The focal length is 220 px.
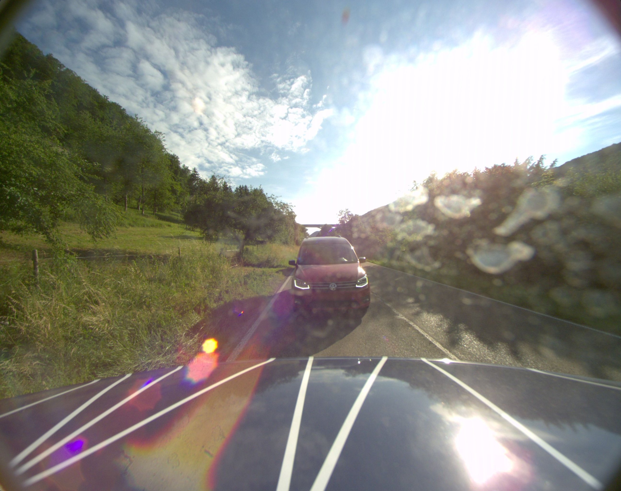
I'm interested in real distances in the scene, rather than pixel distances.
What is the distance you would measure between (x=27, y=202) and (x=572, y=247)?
16840mm

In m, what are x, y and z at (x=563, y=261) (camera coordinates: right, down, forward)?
(9.27, 0.49, 8.04)

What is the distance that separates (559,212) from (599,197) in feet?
3.65

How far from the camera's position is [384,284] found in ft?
28.7

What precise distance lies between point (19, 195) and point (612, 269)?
17.4m

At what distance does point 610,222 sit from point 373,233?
23.3 metres

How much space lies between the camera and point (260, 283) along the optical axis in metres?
9.32

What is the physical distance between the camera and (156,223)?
3540 cm

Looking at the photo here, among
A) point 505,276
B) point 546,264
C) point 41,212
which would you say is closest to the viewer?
point 41,212

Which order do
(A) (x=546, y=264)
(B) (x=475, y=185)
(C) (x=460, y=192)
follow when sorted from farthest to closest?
(C) (x=460, y=192) → (B) (x=475, y=185) → (A) (x=546, y=264)

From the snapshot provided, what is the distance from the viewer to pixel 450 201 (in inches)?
535

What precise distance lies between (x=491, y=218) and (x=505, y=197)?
1373mm

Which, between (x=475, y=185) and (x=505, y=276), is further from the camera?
(x=475, y=185)

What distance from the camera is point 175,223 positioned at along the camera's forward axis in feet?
144

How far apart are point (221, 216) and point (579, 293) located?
68.6ft

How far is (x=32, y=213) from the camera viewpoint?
6.09m

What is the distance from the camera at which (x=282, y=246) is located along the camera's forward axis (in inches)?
1396

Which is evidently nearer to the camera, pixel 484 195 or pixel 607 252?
pixel 607 252

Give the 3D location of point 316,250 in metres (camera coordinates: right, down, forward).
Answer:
(0.13, 0.06, 5.92)

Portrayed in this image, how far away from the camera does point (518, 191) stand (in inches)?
461

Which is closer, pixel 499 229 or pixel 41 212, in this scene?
pixel 41 212

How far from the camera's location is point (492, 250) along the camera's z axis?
1157 cm

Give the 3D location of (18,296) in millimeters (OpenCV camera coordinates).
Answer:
(-4841, 801, 3599)
